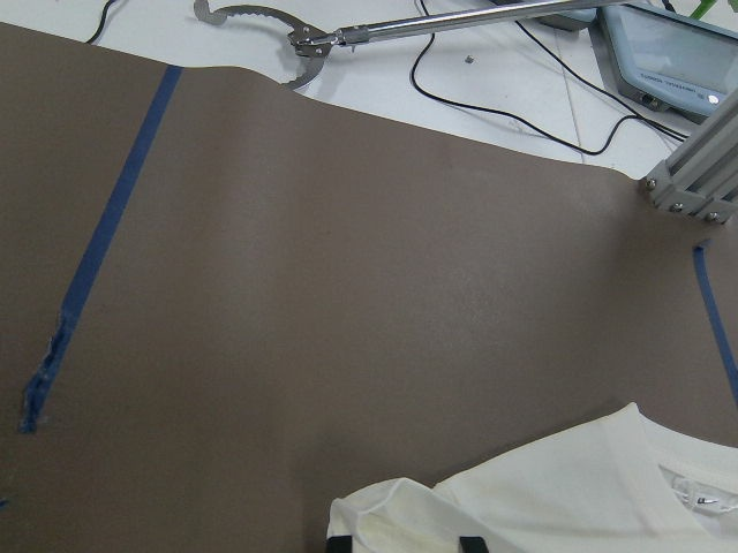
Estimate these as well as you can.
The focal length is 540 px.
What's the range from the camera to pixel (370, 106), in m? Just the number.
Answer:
0.565
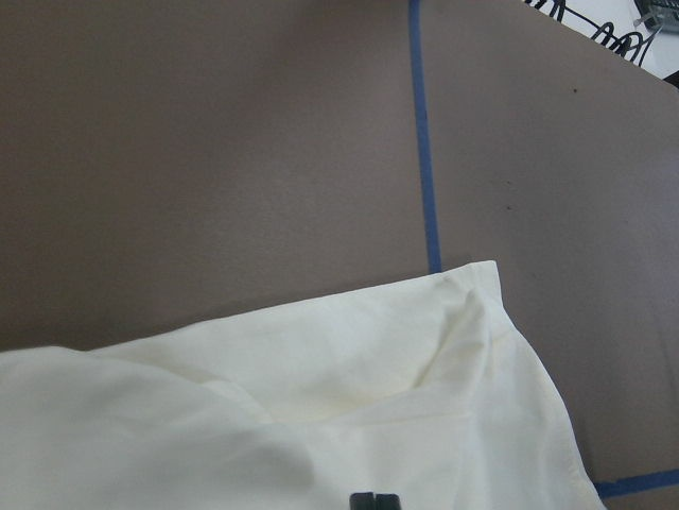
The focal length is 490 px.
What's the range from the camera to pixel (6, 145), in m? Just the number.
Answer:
0.197
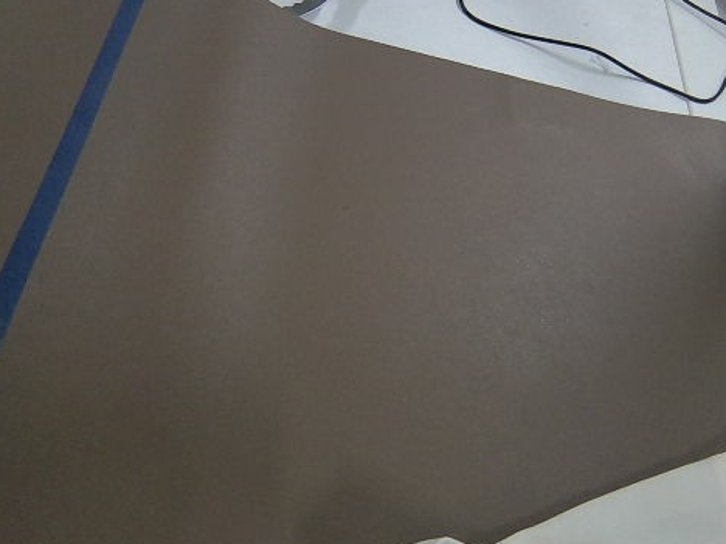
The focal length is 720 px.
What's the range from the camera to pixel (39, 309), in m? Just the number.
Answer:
0.276
